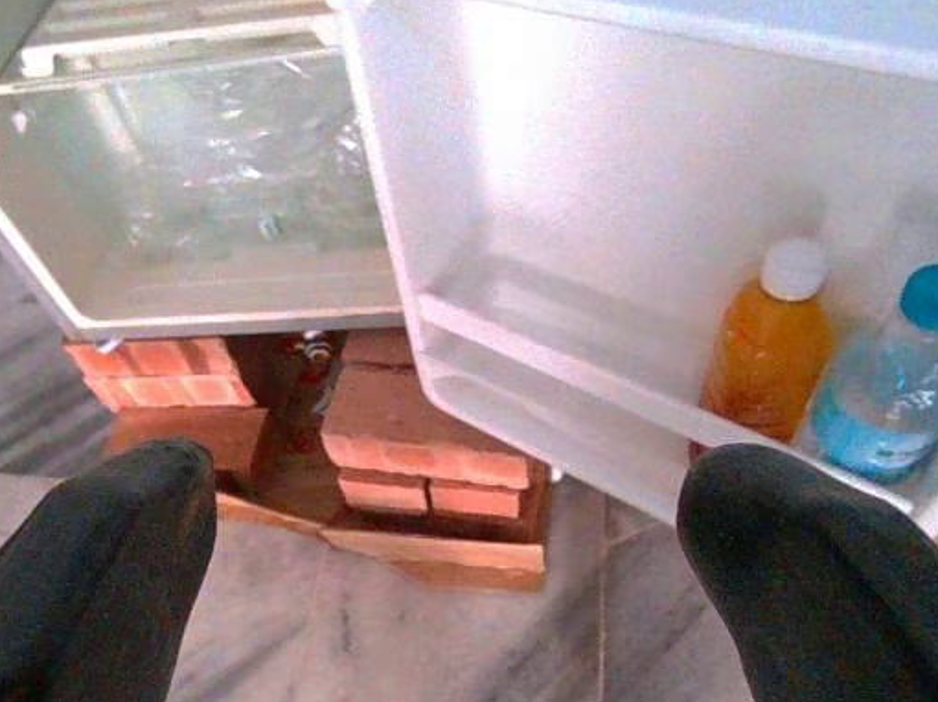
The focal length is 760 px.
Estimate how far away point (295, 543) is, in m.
0.902
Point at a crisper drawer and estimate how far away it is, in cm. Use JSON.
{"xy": [157, 149], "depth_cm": 75.9}
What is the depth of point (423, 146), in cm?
44.9
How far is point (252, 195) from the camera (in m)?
0.779
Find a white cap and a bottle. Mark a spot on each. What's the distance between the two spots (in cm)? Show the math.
White cap: pixel (795, 272), depth ~ 37.7 cm
Bottle: pixel (775, 346), depth ~ 40.1 cm
Offset across the image ~ 3.4 cm
Depth offset = 40.1 - 37.7 = 2.4 cm
Distance = sqrt(offset across the image**2 + depth offset**2) = sqrt(3.4**2 + 2.4**2) = 4.2 cm
